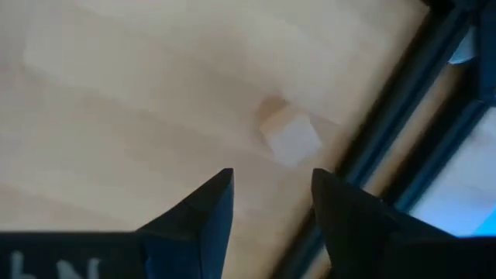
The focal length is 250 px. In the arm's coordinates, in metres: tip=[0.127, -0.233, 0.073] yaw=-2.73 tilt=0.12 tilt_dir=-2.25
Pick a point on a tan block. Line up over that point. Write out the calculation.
Tan block: at (289, 136)
Going straight down, the gripper lands at: (251, 133)
Gap right in the image: about 0.023 m
Gap up in the image: about 0.003 m
Image right, in the arm's axes = (cos(yaw), sin(yaw)) = (cos(-2.73), sin(-2.73)) = (-0.916, -0.400)
Image up, in the arm's axes = (-sin(yaw), cos(yaw)) = (0.400, -0.916)
Move = gap right * image right + gap up * image up = 0.023 * (-0.916, -0.400) + 0.003 * (0.400, -0.916) = (-0.020, -0.012) m
New position = tip + move = (0.127, -0.233) + (-0.020, -0.012) = (0.107, -0.245) m
Distance to move = sqrt((-0.020)^2 + (-0.012)^2) = 0.023 m
Lined up before moving (within 0.02 m)? 0.023 >= 0.02, so no
